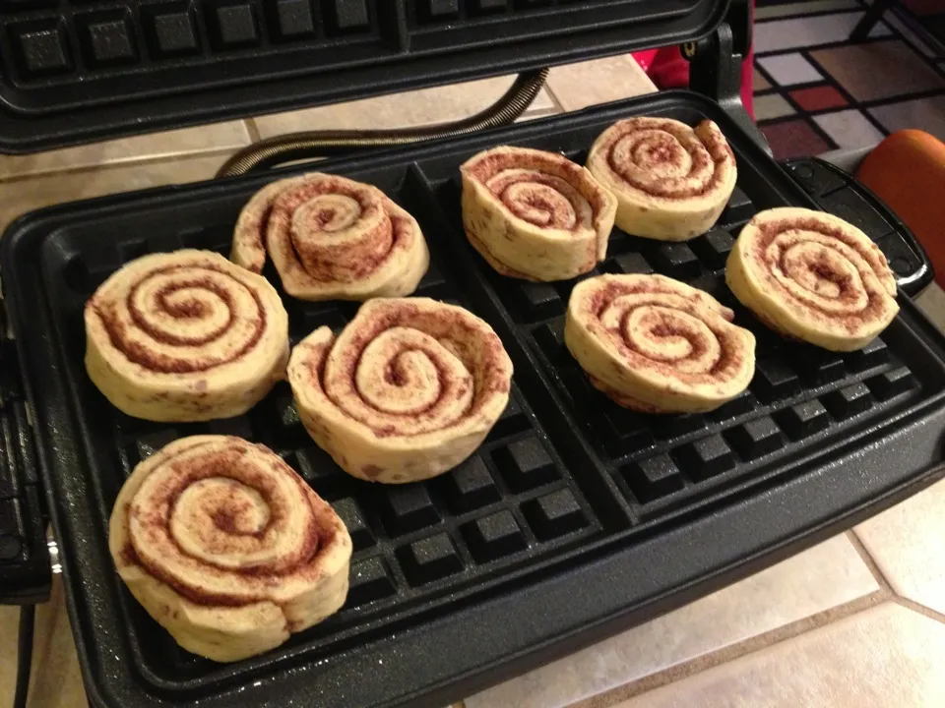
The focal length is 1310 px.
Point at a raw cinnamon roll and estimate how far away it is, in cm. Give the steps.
Location: (228, 546)
Opposite edges: (122, 487), (337, 609)
Apparent size = sqrt((337 - 122)**2 + (609 - 487)**2) = 247 px
Real size ~ 7.4 cm
Distance from the camera = focal length * real size / apparent size = 1310 * 7.4 / 247 = 39.2 cm
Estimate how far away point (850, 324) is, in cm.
46.1
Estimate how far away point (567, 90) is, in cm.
64.8
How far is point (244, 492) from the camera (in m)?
0.402
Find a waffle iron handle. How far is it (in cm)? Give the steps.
Location: (866, 218)
Opposite edges: (791, 159), (931, 279)
Apparent size = sqrt((931 - 791)**2 + (279 - 159)**2) = 184 px
Real size ~ 7.3 cm
Distance from the camera = focal length * real size / apparent size = 1310 * 7.3 / 184 = 52.0 cm
